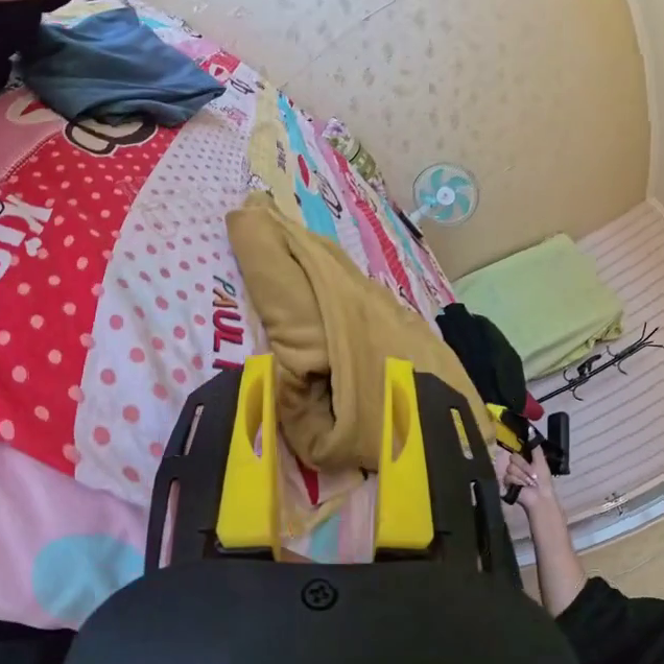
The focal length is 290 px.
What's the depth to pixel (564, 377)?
about 7.3 feet
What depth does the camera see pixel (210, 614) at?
about 0.1 feet
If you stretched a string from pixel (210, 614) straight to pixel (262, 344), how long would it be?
about 0.8 feet
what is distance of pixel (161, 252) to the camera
about 0.8 feet
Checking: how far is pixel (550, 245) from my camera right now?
about 8.2 feet
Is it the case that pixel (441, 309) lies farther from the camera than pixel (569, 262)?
no
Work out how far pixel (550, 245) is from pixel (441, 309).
about 7.7 feet
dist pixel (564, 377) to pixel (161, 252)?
about 10.2 feet
